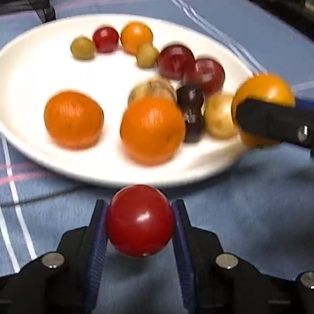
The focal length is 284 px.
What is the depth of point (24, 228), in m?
0.160
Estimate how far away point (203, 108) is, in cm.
23.2
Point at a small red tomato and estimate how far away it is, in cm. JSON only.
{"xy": [141, 227], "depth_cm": 10.2}
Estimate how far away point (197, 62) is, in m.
0.252
